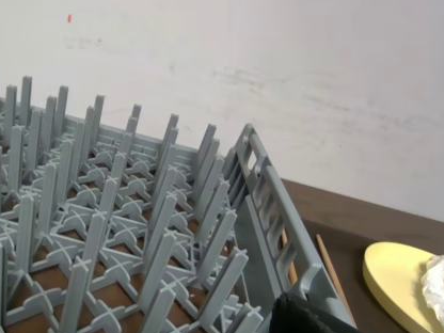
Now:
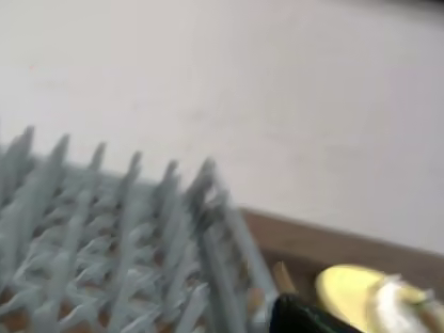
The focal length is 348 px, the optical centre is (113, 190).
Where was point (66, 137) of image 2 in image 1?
[100, 98]
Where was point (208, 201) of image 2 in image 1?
[249, 168]
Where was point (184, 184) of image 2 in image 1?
[222, 149]
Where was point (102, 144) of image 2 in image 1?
[137, 107]
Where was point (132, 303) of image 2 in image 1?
[167, 268]
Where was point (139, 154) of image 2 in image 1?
[175, 117]
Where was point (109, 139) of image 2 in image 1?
[144, 101]
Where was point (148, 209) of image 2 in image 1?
[184, 175]
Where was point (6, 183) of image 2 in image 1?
[40, 143]
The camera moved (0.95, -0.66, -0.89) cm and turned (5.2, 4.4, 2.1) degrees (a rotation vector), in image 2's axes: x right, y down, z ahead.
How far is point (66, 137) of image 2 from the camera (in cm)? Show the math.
Same point in image 1: (100, 98)
Lens distortion: small
With the camera's turn undone = (100, 98) rotated by (-5.2, -4.4, -2.1) degrees = (71, 132)
Disparity in x = 71 - 66 = 5 px, too small to triangulate
Depth by eye ~ 60.5 cm
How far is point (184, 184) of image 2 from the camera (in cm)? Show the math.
Same point in image 1: (222, 149)
Lens distortion: small
With the camera's turn undone = (222, 149) rotated by (-5.2, -4.4, -2.1) degrees = (192, 178)
Disparity in x = 192 - 184 = 8 px, too small to triangulate
Depth by eye ~ 63.0 cm
